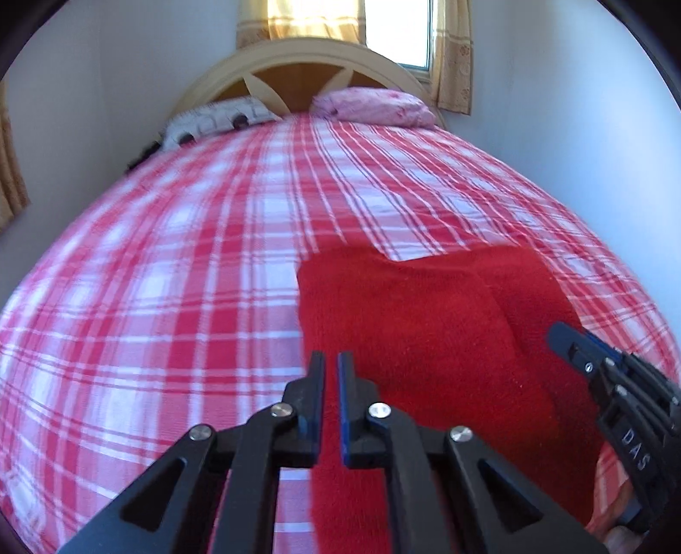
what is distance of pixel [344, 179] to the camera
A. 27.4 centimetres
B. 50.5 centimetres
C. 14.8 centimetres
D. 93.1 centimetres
B
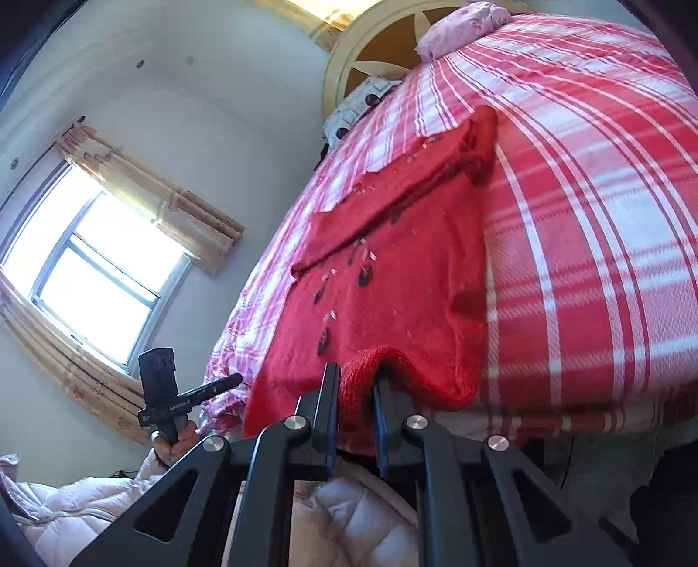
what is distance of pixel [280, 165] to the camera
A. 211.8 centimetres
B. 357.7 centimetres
A
